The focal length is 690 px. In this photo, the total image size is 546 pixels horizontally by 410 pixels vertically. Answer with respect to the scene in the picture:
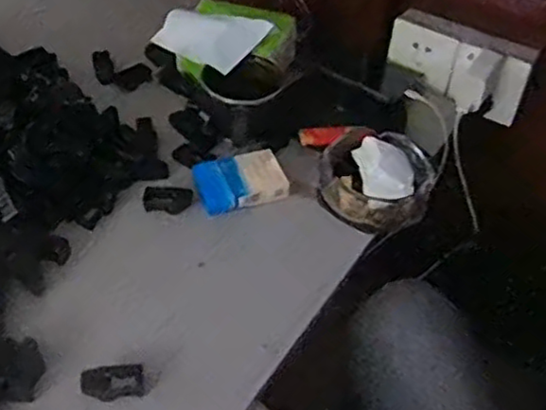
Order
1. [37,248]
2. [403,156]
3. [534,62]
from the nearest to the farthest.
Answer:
[37,248] < [403,156] < [534,62]

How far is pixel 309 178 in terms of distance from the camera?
0.747m

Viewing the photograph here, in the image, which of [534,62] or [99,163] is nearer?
[99,163]

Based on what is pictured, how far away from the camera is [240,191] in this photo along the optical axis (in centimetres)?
71.1

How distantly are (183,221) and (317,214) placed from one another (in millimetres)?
137

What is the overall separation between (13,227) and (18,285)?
0.178 ft

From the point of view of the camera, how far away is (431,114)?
32.62 inches

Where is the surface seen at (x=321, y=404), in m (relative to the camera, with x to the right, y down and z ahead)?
(0.044, 0.182, 0.641)

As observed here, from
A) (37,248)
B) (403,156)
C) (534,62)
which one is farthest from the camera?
(534,62)

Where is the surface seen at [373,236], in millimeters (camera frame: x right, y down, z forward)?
(99, 31, 691)

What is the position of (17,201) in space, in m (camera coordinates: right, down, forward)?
(-0.241, -0.004, 0.643)

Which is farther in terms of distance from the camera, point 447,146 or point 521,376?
point 447,146

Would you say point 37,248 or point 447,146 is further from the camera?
point 447,146

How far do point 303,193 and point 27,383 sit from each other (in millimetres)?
332

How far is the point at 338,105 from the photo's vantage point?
80.7 cm

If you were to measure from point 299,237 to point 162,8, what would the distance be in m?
0.503

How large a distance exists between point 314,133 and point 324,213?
11.0 cm

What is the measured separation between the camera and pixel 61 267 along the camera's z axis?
2.120 ft

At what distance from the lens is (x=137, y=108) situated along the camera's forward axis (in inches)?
32.72

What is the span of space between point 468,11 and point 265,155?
296 millimetres

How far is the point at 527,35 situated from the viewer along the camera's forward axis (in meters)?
0.778

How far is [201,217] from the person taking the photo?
695mm

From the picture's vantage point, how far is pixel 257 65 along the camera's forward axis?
30.65 inches
